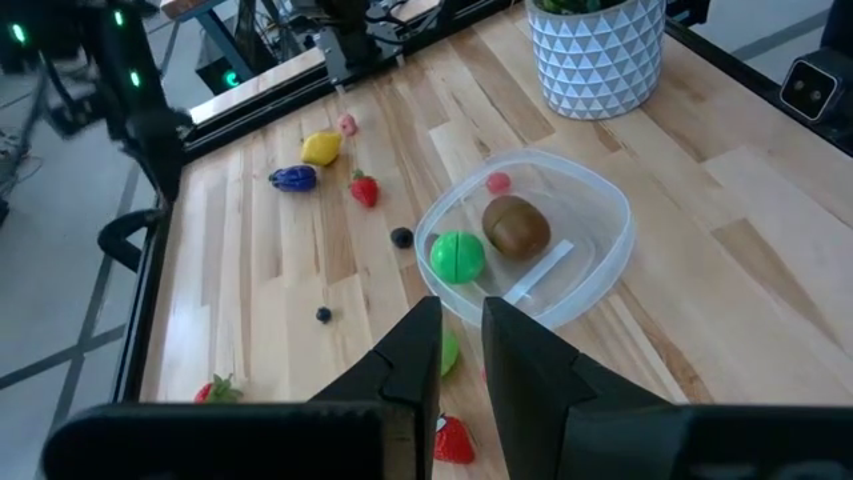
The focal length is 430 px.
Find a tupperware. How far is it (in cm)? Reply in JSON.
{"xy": [587, 238], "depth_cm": 39.9}
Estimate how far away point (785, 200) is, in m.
0.357
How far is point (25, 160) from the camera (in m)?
3.318
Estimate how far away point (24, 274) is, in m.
2.382
